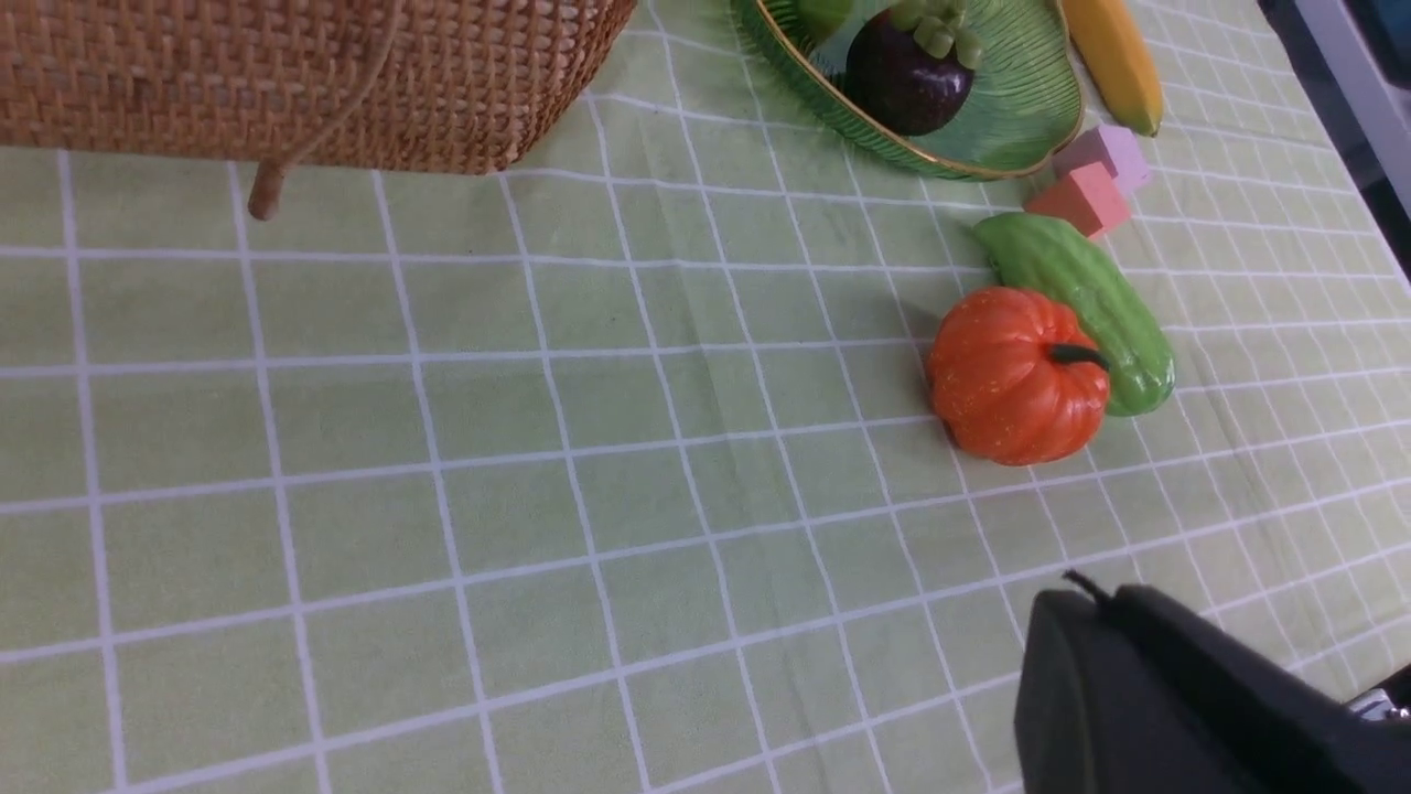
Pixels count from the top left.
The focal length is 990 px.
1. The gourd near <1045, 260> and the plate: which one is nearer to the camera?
Looks like the gourd.
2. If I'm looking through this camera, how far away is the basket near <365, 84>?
Its depth is about 30.4 centimeters.
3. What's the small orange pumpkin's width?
7.9 centimeters wide.
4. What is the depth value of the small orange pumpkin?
I'd say 42.6 centimeters.
